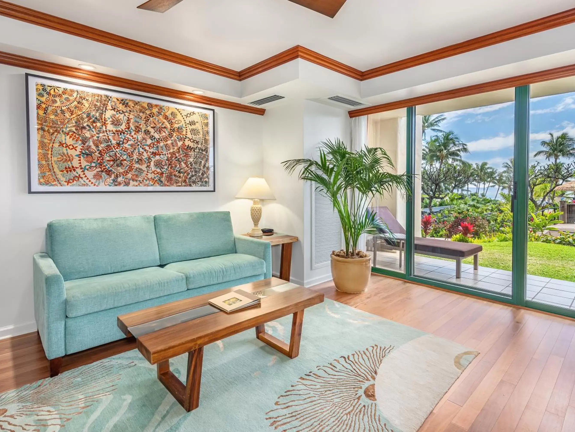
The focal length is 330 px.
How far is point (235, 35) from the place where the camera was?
2946 mm

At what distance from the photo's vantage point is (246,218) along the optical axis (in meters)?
4.43

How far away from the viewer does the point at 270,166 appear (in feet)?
14.6

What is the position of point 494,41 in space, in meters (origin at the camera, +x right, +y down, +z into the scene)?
(1.81, -1.53, 2.86)

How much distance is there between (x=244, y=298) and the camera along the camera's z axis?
222 cm

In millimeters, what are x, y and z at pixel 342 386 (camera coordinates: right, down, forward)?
(339, 1044, 2041)

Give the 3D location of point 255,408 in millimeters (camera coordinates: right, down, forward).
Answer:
(-174, 1064, 1862)

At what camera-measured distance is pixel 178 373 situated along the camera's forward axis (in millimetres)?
2215

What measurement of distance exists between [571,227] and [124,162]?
4.28 metres

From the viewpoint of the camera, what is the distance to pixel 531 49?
8.78ft

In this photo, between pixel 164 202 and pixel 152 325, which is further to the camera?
pixel 164 202

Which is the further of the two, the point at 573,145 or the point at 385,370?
the point at 573,145

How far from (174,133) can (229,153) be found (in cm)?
73

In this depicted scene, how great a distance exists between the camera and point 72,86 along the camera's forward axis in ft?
9.99

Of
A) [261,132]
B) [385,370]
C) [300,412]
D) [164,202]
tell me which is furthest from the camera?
[261,132]

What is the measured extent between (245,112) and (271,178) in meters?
0.91

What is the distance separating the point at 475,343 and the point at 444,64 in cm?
256

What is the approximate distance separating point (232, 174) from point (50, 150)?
6.14 feet

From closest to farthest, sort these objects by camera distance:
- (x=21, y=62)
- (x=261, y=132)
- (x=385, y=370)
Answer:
(x=385, y=370) < (x=21, y=62) < (x=261, y=132)

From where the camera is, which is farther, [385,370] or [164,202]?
[164,202]

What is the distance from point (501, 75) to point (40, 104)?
4125 mm

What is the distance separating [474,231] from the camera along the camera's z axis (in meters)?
3.65

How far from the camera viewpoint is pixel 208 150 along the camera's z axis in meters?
3.99
